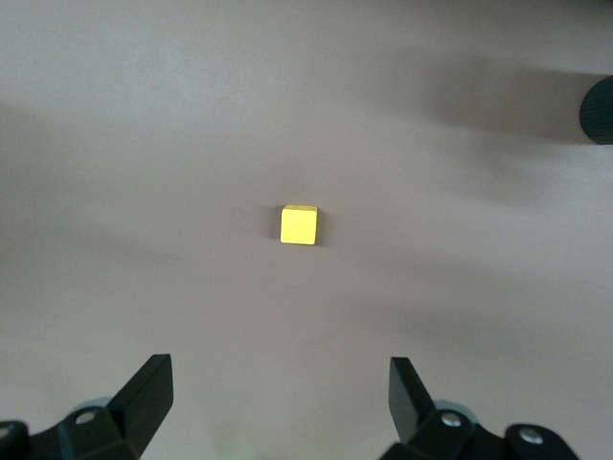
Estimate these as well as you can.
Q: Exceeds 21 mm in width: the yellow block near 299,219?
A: yes
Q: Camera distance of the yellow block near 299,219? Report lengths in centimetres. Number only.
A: 53.1
